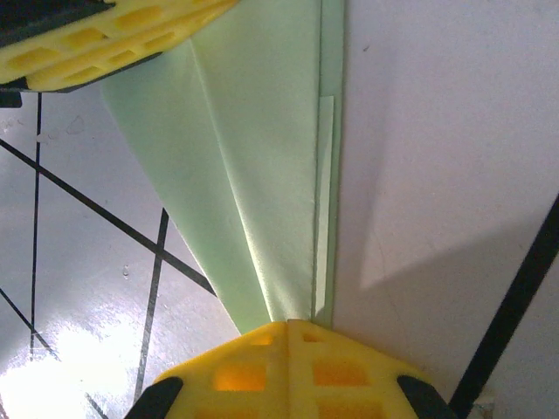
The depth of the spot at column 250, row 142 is 3.7 in.
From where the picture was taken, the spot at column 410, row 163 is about 2.8 in away.
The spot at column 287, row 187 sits 3.5 in from the camera.
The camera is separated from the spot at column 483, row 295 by 2.7 in.
